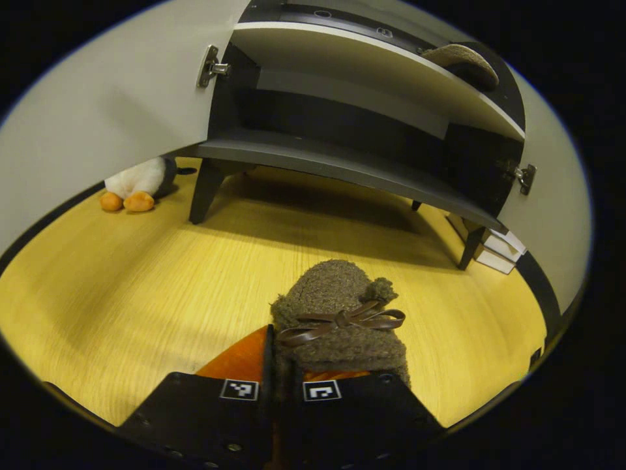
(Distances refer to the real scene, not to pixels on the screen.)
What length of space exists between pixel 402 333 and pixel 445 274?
0.175 metres

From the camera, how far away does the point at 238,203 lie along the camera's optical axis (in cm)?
31.0

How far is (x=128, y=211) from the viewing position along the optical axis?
0.219m

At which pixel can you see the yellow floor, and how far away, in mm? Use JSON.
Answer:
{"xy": [135, 288], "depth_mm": 138}

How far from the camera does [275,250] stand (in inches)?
9.59

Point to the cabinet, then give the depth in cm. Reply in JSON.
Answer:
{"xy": [344, 162], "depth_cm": 23.7}

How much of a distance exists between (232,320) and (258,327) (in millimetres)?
23

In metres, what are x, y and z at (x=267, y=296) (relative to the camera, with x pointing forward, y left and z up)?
(0.186, 0.042, -0.066)

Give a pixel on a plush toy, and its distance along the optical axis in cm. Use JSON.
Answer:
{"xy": [137, 185], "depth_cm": 21.4}

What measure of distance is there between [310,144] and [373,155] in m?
0.152

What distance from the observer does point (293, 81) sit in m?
0.312

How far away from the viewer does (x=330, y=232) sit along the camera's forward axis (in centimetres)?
30.7

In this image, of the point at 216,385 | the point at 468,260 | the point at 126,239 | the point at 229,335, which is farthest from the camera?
the point at 468,260

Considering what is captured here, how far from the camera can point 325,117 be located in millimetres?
371

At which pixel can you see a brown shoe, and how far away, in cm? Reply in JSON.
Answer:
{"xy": [340, 321], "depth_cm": 11.3}

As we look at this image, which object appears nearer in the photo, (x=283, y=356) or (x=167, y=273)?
(x=283, y=356)

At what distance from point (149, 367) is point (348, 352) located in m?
0.144

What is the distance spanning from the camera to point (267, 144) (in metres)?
0.237

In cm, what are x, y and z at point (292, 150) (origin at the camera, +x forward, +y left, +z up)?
(23.1, 2.2, 11.5)

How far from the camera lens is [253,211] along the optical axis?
0.302 metres

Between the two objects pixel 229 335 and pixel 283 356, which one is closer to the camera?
pixel 283 356
